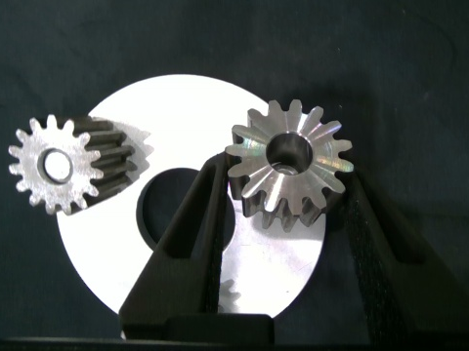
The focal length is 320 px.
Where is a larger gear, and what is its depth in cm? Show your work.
Location: (287, 154)
Edge pixels: (246, 125), (330, 205)
Size in the image = √((330 − 246)² + (205 − 125)²) = 116 px
Physical size ≈ 4.0 cm
Distance = focal length × physical size ÷ size in the image = 320 × 4.0 ÷ 116 = 11.0 cm
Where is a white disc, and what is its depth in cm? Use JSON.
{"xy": [266, 278], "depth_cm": 15.3}
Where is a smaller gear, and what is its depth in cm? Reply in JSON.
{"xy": [54, 167], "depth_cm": 13.0}
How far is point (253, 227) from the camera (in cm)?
14.9
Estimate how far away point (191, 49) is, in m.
0.150
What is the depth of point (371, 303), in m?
0.088
